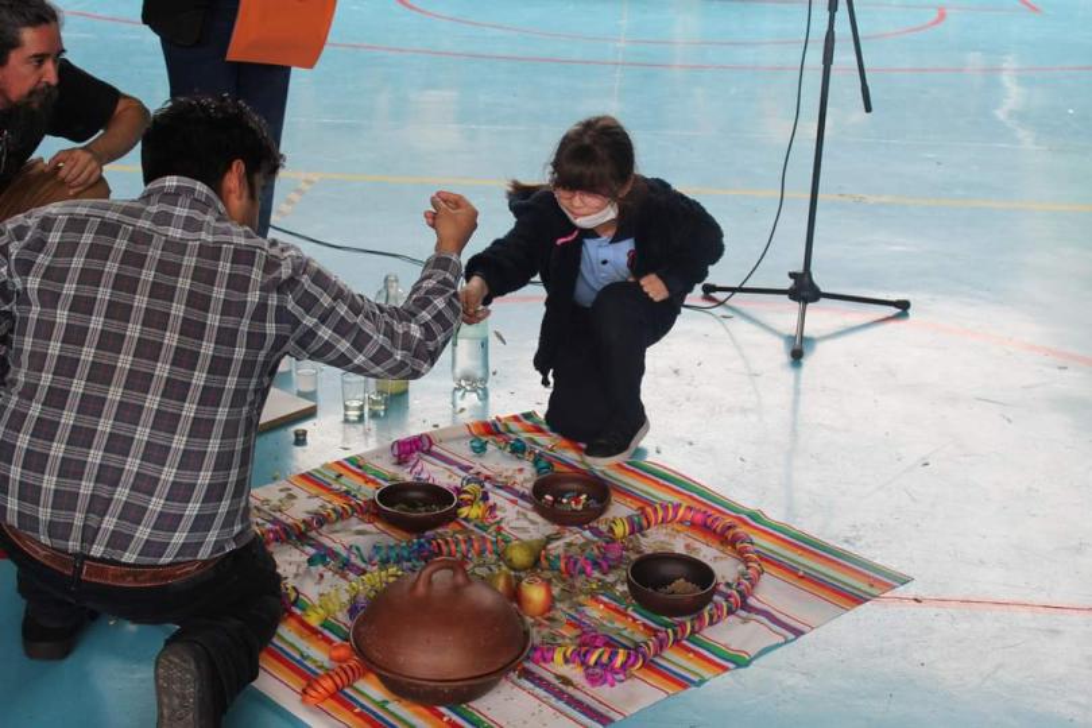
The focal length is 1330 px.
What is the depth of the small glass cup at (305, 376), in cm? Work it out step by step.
Opposite edges: (305, 359), (305, 393)
Actual size ≈ 10.3 cm
Size in pixels = 393 - 359 = 34 px
Distance = focal length · actual size / size in pixels = 1330 · 10.3 / 34 = 402.9 cm
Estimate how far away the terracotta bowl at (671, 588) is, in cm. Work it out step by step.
Opposite edges: (627, 584), (717, 584)
Actual size ≈ 19.3 cm
Size in pixels = 717 - 627 = 90 px
Distance = focal length · actual size / size in pixels = 1330 · 19.3 / 90 = 285.2 cm
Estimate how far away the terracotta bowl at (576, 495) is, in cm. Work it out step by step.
Opposite edges: (530, 496), (611, 496)
Actual size ≈ 20.1 cm
Size in pixels = 611 - 530 = 81 px
Distance = focal length · actual size / size in pixels = 1330 · 20.1 / 81 = 330.0 cm
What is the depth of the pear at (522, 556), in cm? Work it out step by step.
Opposite edges: (500, 554), (541, 554)
Actual size ≈ 9.4 cm
Size in pixels = 541 - 500 = 41 px
Distance = focal length · actual size / size in pixels = 1330 · 9.4 / 41 = 304.9 cm
